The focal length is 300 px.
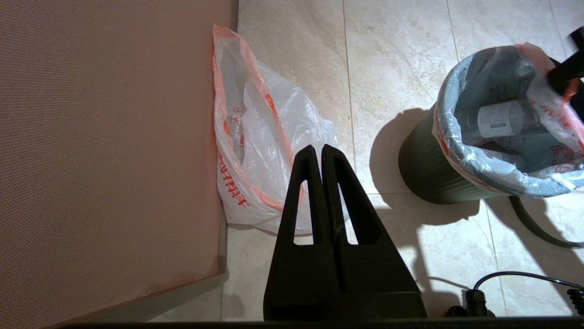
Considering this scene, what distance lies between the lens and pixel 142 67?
282 mm

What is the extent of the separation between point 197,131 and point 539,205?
2.600 ft

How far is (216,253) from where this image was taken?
553mm

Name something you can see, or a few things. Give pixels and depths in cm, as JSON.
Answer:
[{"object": "black bin", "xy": [429, 169], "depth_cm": 57.6}]

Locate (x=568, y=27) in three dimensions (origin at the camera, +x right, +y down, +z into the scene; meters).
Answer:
(0.833, -0.418, 0.886)

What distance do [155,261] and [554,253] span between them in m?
0.84

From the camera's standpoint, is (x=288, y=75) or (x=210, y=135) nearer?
(x=210, y=135)

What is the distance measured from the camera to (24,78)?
0.545 ft

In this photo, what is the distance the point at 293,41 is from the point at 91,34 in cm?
70.8

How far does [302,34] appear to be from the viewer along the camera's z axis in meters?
0.86

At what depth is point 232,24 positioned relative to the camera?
79.5 cm

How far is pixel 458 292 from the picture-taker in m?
0.65

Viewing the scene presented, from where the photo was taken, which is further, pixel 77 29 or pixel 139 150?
pixel 139 150

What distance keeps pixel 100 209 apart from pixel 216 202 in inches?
12.88

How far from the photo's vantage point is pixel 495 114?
516 mm

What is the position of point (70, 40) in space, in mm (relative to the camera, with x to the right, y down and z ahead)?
(-145, -83, 195)

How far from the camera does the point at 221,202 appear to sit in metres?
0.58

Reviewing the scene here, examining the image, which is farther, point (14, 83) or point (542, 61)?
point (542, 61)
